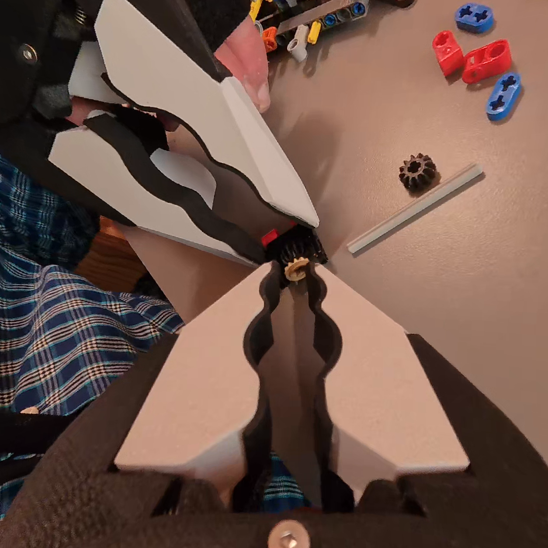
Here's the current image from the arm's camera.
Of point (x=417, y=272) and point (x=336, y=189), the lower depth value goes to point (x=417, y=272).
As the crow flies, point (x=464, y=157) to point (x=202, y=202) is 108 mm.
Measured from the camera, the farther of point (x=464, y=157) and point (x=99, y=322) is point (x=99, y=322).
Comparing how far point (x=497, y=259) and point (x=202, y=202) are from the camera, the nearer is point (x=497, y=259).
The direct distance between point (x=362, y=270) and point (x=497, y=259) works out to 49 mm.
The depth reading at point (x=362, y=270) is 145 mm.
